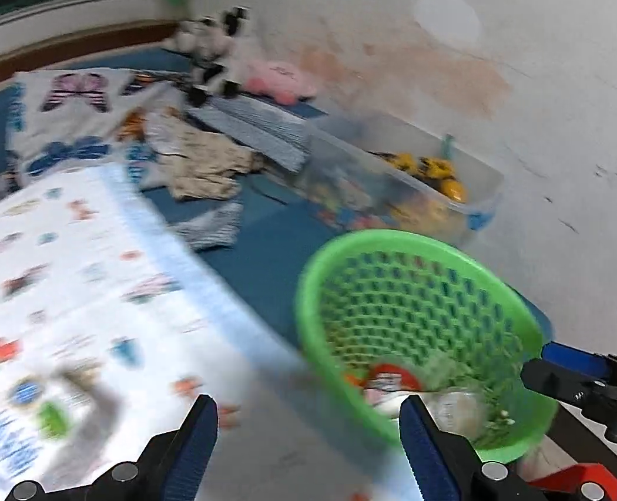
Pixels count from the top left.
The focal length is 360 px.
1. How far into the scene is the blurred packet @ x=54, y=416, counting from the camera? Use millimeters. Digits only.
149
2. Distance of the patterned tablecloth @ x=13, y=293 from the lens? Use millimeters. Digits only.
255
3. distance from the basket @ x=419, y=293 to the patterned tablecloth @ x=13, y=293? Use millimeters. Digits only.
451
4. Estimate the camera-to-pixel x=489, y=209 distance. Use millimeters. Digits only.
698
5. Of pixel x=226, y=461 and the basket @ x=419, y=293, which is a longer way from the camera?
basket @ x=419, y=293
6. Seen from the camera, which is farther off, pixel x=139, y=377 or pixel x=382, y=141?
pixel x=382, y=141
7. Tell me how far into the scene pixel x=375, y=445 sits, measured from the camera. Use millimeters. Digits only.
213
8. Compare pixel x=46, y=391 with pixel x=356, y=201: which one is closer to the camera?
pixel x=46, y=391
